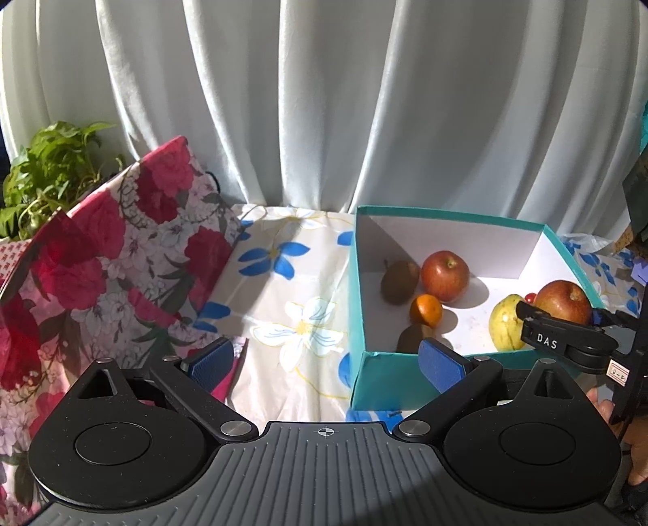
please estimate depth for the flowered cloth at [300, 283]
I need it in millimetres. It's roughly 407 millimetres from the lens.
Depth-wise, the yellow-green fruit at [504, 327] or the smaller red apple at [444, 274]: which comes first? The yellow-green fruit sits closer.
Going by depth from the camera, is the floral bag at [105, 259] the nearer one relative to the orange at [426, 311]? Yep
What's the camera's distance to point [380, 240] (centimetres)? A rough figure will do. It's roughly 39 centimetres from the lens.
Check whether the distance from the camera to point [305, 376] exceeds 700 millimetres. Nope
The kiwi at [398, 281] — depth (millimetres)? 369 millimetres, roughly.
